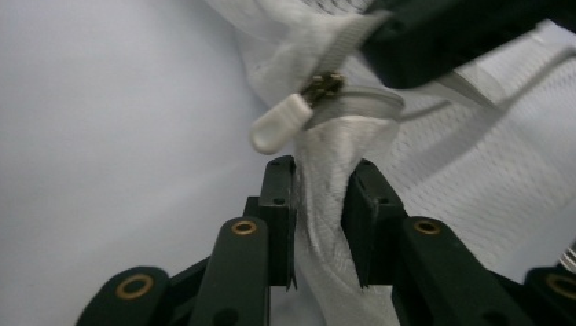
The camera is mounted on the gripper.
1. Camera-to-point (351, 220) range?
8.1cm
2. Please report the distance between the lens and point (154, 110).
14.5cm
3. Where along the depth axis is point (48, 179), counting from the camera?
11.3cm
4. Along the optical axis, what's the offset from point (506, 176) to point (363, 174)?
-7.4cm
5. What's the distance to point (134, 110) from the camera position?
14.2cm
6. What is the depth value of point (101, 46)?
16.3cm
